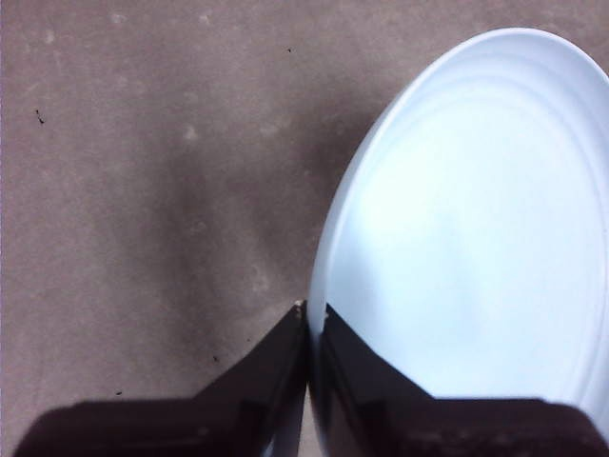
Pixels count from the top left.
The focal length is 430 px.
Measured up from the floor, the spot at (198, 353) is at 0.0 centimeters.
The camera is 35.7 centimeters above the floor.
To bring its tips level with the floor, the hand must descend 22.3 centimeters.
